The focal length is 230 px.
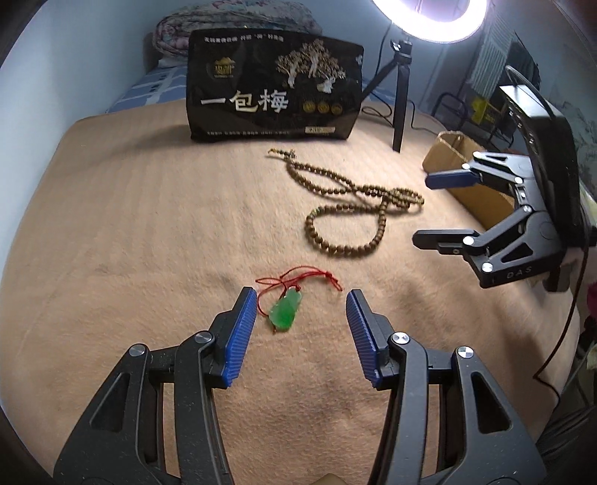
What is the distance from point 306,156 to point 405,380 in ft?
0.86

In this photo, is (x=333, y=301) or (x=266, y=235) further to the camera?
(x=266, y=235)

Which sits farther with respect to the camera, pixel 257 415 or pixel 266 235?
pixel 266 235

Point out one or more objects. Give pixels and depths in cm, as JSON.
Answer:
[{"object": "green pendant", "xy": [286, 310], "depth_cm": 14.8}, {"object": "tan blanket", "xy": [112, 243], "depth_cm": 14.8}]

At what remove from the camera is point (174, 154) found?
23.5 centimetres

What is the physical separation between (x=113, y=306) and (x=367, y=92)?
475 millimetres

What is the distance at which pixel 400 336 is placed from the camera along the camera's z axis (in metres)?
0.07

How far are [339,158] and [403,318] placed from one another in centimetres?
20.9

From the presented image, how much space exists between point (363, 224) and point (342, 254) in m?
0.05

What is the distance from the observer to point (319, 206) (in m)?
0.21

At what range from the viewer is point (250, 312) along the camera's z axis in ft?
0.34

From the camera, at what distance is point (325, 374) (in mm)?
125

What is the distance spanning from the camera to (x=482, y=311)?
169 mm

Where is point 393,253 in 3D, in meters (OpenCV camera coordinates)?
(0.085, 0.016, 0.196)

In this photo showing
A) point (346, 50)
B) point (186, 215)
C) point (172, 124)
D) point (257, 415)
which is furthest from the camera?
point (172, 124)

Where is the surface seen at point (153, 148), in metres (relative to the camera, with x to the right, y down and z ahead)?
(-0.189, -0.113, 0.239)

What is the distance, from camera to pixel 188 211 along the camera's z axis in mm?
185

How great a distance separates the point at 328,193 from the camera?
23.1 cm
